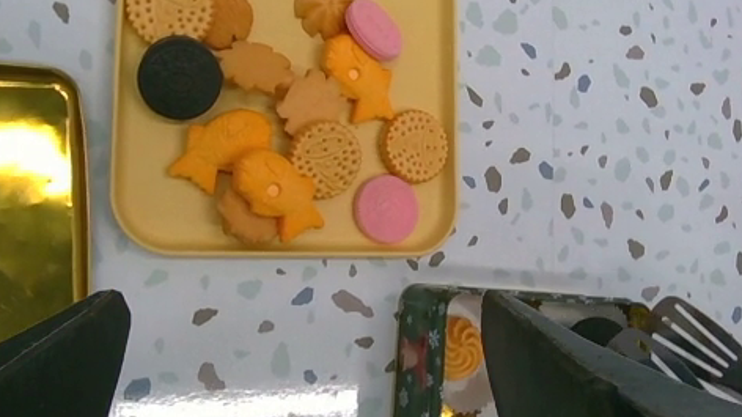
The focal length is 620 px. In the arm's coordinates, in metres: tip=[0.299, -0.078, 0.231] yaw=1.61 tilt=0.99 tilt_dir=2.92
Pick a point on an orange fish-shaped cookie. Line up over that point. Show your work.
Orange fish-shaped cookie: pixel (216, 143)
Where the gripper would land: (176, 277)
Offset right in the picture ≈ 0.017 m
Offset up in the picture ≈ 0.075 m
Picture right, in the arm's axes = (cos(yaw), sin(yaw)) = (cos(1.61), sin(1.61)) = (-0.039, 0.999)
Picture up, in the arm's axes = (-sin(yaw), cos(yaw)) = (-0.999, -0.039)
Move = offset right × picture right + offset up × picture up = 0.017 × (-0.039, 0.999) + 0.075 × (-0.999, -0.039) = (-0.076, 0.014) m
New position = tip + move = (0.299, -0.078) + (-0.076, 0.014) = (0.223, -0.064) m
Distance to move = √((-0.076)² + 0.014²) = 0.077 m
Lined up before the move (within 0.02 m)? 0.077 ≥ 0.02, so no
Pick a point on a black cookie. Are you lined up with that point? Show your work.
Black cookie: pixel (179, 77)
Where the gripper would land: (176, 277)
Offset right in the picture ≈ -0.006 m
Offset up in the picture ≈ 0.110 m
Picture right, in the arm's axes = (cos(yaw), sin(yaw)) = (cos(1.61), sin(1.61)) = (-0.039, 0.999)
Picture up, in the arm's axes = (-sin(yaw), cos(yaw)) = (-0.999, -0.039)
Move = offset right × picture right + offset up × picture up = -0.006 × (-0.039, 0.999) + 0.110 × (-0.999, -0.039) = (-0.110, -0.010) m
New position = tip + move = (0.299, -0.078) + (-0.110, -0.010) = (0.189, -0.088) m
Distance to move = √((-0.110)² + (-0.010)²) = 0.110 m
Lined up (within 0.02 m)? 0.110 ≥ 0.02, so no
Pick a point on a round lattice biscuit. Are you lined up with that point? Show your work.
Round lattice biscuit: pixel (170, 2)
Where the gripper would land: (176, 277)
Offset right in the picture ≈ -0.011 m
Offset up in the picture ≈ 0.154 m
Picture right, in the arm's axes = (cos(yaw), sin(yaw)) = (cos(1.61), sin(1.61)) = (-0.039, 0.999)
Picture up, in the arm's axes = (-sin(yaw), cos(yaw)) = (-0.999, -0.039)
Move = offset right × picture right + offset up × picture up = -0.011 × (-0.039, 0.999) + 0.154 × (-0.999, -0.039) = (-0.153, -0.017) m
New position = tip + move = (0.299, -0.078) + (-0.153, -0.017) = (0.146, -0.095) m
Distance to move = √((-0.153)² + (-0.017)²) = 0.154 m
Lined up (within 0.02 m)? 0.154 ≥ 0.02, so no
